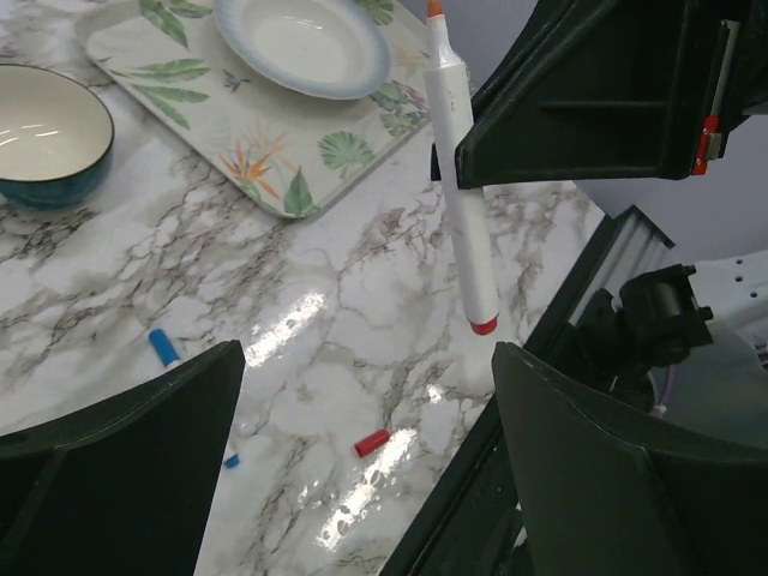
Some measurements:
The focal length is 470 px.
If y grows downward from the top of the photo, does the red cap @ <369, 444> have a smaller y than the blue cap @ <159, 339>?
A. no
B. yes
A. no
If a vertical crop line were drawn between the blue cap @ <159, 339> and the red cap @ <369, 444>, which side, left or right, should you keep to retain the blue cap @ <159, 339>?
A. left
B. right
A. left
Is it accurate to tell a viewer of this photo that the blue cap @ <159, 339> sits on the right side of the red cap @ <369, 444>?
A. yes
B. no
B. no
